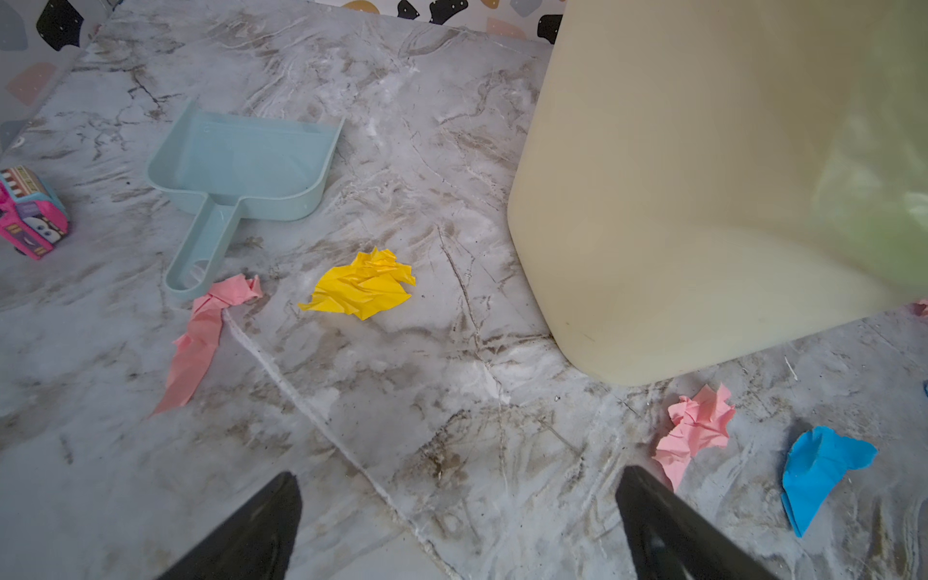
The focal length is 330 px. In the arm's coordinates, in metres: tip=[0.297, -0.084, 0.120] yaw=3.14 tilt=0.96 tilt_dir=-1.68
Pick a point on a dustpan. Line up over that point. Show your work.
Dustpan: at (245, 166)
Going straight down, the gripper lands at: (427, 494)
Gap right in the image ≈ -0.158 m
Gap up in the image ≈ 0.225 m
Image right, in the arm's axes = (cos(yaw), sin(yaw)) = (cos(3.14), sin(3.14)) = (-1.000, 0.002)
Image up, in the arm's axes = (-sin(yaw), cos(yaw)) = (-0.002, -1.000)
Move = gap right * image right + gap up * image up = -0.158 * (-1.000, 0.002) + 0.225 * (-0.002, -1.000) = (0.158, -0.225) m
Goal = tip + move = (0.297, -0.084) + (0.158, -0.225) = (0.455, -0.309) m
Distance to move = sqrt(0.158^2 + (-0.225)^2) = 0.275 m
Already lined up (within 0.02 m)? 0.275 >= 0.02, so no
